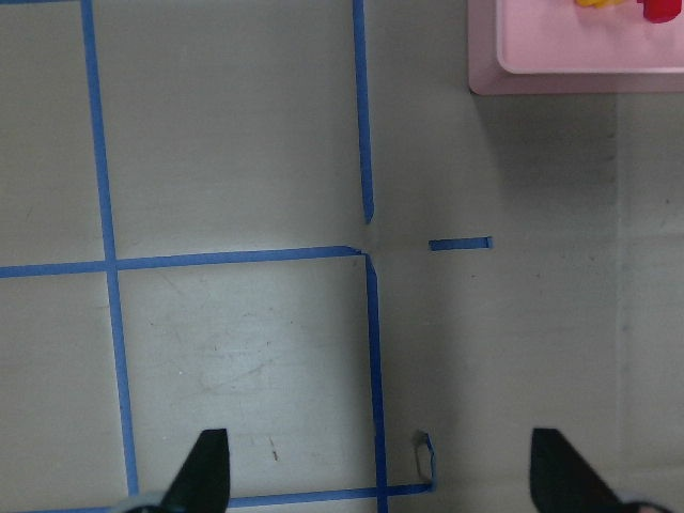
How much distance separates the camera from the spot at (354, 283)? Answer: 47.0 centimeters
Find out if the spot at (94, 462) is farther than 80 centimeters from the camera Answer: no
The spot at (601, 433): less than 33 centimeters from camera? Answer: no
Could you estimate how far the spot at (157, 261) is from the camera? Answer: 46.1 centimeters
